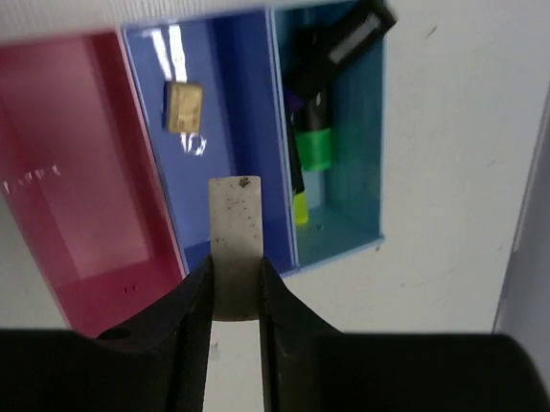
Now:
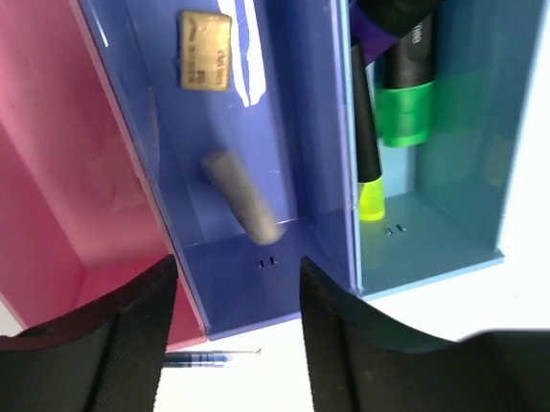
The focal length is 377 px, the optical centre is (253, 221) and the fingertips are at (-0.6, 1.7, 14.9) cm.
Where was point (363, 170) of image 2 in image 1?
[294, 184]
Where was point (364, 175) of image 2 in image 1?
[293, 190]
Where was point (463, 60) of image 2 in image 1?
[347, 116]
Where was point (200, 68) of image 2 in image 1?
[181, 118]
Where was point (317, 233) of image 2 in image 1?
[264, 235]
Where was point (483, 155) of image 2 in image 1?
[365, 175]
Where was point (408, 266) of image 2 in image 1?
[327, 249]
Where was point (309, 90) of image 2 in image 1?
[256, 132]
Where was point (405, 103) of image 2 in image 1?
[315, 141]
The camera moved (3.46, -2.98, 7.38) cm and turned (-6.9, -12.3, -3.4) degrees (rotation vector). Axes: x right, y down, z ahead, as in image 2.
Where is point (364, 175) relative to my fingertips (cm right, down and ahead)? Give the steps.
Same point in image 1: (293, 190)
Lens distortion: small
Corrected for the turn = (293, 190) rotated by (6.9, 12.3, 3.4) degrees = (383, 146)
Parallax in y = 146 − 175 = -29 px
Pixels from centre = 146 − 221 = -75 px
Depth = (focal length × move down − pixels from centre × move ahead) ÷ parallax = (377 × (-2.98) − (-75) × 7.38) ÷ (-29) = (-1123.46 − (-553.5)) ÷ (-29) = -569.96 ÷ (-29) = 19.7 cm
Right of the camera = (x − centre x) × depth ÷ focal length = (364 − 253) × 19.7 ÷ 377 = 5.8 cm
Down from the camera = (y − centre y) × depth ÷ focal length = (175 − 221) × 19.7 ÷ 377 = -2.4 cm
From the fingertips = (right, down, depth) − fingertips = (5.8, -2.4, 19.7) − (-0.6, 1.7, 14.9) = (6.4, -4.1, 4.8) cm
Would the fingertips close on that exact spot? no
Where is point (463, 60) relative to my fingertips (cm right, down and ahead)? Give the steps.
Same point in image 1: (347, 116)
Lens distortion: small
Corrected for the turn = (347, 116) rotated by (6.9, 12.3, 3.4) degrees = (455, 63)
Parallax in x = 455 − 463 = -8 px, too small to triangulate
Depth by eye ≈ 17.1 cm
Right of the camera ≈ 9.7 cm
Down from the camera ≈ -7.4 cm
From the fingertips = (right, down, depth) − fingertips = (9.7, -7.4, 17.1) − (-0.6, 1.7, 14.9) = (10.3, -9.1, 2.2) cm
Would the fingertips close on that exact spot? no
